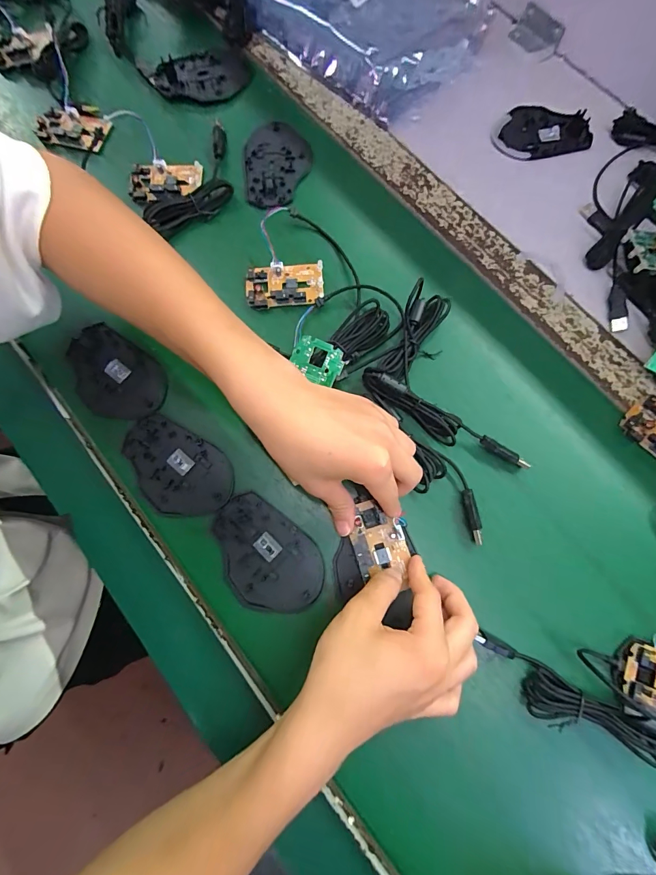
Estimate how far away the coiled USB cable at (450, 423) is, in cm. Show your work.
Endpoints: (363, 370), (527, 469)
Physical size ≈ 17.3 cm
Apparent size = √((527 - 363)² + (469 - 370)²) = 192 px
Focal length ≈ 370 px
Distance from the camera = focal length × physical size / apparent size = 370 × 17.3 / 192 = 33.3 cm
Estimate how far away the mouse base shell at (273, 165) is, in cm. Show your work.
Endpoints: (274, 121), (274, 207)
Physical size ≈ 9.6 cm
Apparent size = 207 - 121 = 86 px
Distance from the camera = focal length × physical size / apparent size = 370 × 9.6 / 86 = 41.3 cm
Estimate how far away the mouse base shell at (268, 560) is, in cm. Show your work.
Endpoints: (254, 492), (255, 610)
Physical size ≈ 10.1 cm
Apparent size = √((255 - 254)² + (610 - 492)²) = 118 px
Distance from the camera = focal length × physical size / apparent size = 370 × 10.1 / 118 = 31.7 cm
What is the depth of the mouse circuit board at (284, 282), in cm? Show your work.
Endpoints: (244, 287), (323, 281)
Physical size ≈ 8.0 cm
Apparent size = √((323 - 244)² + (287 - 281)²) = 79 px
Distance from the camera = focal length × physical size / apparent size = 370 × 8.0 / 79 = 37.5 cm
